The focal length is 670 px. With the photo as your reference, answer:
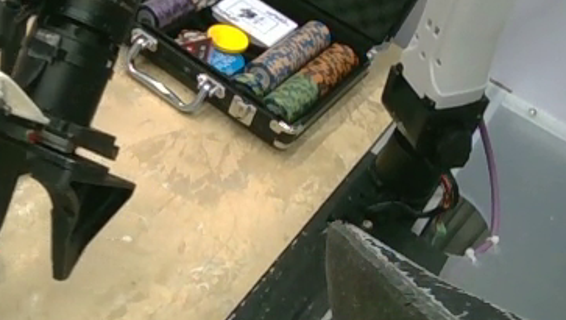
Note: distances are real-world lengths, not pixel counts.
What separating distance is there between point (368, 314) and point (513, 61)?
85.7cm

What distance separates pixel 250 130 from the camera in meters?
0.72

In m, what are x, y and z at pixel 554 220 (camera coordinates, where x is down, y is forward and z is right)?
(0.064, 0.778, 0.286)

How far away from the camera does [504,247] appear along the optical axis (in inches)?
28.39

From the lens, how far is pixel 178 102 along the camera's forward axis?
0.71 meters

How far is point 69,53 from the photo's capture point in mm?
367

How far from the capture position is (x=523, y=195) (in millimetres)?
793

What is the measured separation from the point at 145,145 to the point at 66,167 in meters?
0.31

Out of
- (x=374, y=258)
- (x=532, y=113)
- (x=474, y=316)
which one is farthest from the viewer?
(x=532, y=113)

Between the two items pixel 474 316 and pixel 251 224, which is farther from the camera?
pixel 251 224

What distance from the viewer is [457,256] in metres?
0.69

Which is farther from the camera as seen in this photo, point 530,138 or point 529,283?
point 530,138

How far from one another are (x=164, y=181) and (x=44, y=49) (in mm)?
286

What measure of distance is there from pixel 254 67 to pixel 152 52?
116 mm

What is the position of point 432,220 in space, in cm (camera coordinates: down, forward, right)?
(5.9, 70.4, 14.4)

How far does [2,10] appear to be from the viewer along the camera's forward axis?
69.6cm

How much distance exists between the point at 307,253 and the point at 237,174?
0.11m

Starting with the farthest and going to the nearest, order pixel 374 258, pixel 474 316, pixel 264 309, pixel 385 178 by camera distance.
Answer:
pixel 385 178, pixel 264 309, pixel 374 258, pixel 474 316

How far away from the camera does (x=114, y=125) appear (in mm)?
664

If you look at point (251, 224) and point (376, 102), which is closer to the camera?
point (251, 224)

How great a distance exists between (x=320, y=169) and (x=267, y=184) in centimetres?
7.1

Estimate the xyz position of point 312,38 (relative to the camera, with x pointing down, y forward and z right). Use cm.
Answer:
(-14.6, 80.9, 3.2)

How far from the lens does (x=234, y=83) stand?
708mm
